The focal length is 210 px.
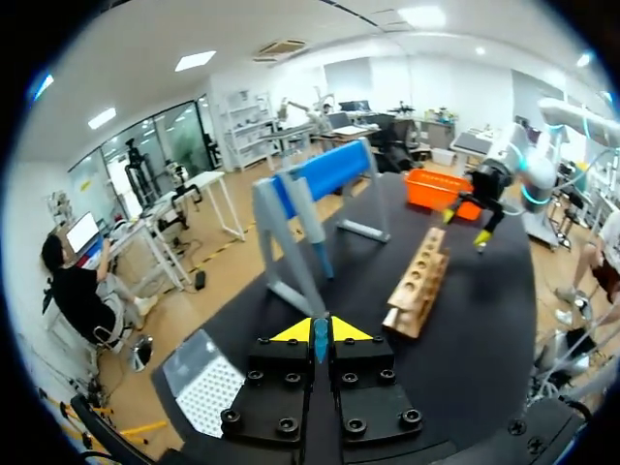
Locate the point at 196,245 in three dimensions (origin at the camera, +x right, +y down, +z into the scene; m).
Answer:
(-1.457, 0.036, 2.114)

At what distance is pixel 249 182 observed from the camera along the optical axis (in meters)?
3.44

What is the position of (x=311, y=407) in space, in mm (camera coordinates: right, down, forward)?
(-14, 266, 254)

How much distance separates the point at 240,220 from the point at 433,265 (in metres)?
2.36

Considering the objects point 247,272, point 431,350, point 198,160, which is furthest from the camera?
point 198,160

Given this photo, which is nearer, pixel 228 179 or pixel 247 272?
pixel 247 272

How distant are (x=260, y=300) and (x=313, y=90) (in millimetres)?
6399

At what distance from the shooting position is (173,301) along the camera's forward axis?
4.791ft

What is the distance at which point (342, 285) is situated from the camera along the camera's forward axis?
453 millimetres

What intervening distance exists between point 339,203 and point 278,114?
1.72 meters

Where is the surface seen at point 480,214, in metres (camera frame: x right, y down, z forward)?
(0.583, -0.102, 0.580)

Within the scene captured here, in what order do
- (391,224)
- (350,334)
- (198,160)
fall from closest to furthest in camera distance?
(350,334) < (391,224) < (198,160)

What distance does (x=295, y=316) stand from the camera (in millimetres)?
404

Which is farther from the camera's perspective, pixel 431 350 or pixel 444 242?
pixel 444 242

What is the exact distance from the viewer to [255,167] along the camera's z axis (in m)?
4.19

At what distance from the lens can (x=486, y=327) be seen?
29.0cm

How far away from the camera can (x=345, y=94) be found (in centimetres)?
478.3

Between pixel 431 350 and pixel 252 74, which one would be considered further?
pixel 252 74

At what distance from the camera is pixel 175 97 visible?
3278 millimetres

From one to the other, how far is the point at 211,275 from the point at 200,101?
5.04 meters

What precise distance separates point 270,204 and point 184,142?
584.0 cm

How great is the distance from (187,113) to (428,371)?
6300 mm

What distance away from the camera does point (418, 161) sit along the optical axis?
1921mm
